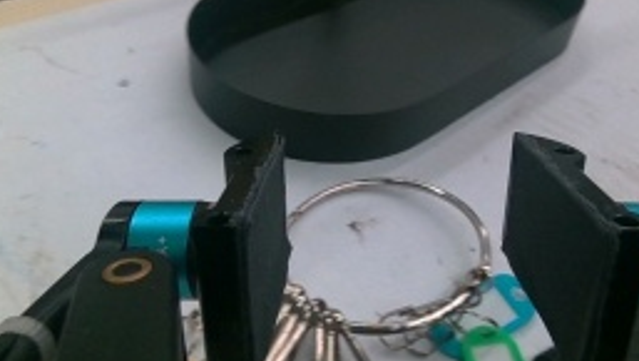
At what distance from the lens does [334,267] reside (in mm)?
220

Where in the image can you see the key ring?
(399, 247)

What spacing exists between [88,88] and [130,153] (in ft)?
0.20

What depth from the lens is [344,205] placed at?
0.25 m

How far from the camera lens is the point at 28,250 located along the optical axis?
219 millimetres

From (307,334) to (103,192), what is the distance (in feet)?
0.38

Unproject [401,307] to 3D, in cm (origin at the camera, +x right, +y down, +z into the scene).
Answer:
(3.2, 4.9, 20.9)

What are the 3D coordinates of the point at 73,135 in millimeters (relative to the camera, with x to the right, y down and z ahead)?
(-119, -22, 269)

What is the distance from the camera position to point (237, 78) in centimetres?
31.1

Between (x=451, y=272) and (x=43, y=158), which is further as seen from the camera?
(x=43, y=158)

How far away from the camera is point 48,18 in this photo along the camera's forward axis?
13.65 inches

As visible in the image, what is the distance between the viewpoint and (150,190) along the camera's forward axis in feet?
0.81

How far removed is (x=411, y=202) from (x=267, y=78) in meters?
0.12

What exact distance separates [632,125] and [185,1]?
299 millimetres

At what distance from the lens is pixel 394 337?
0.20 meters

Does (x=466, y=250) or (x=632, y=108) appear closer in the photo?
(x=466, y=250)

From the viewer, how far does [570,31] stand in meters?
0.35

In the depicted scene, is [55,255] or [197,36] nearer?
[55,255]
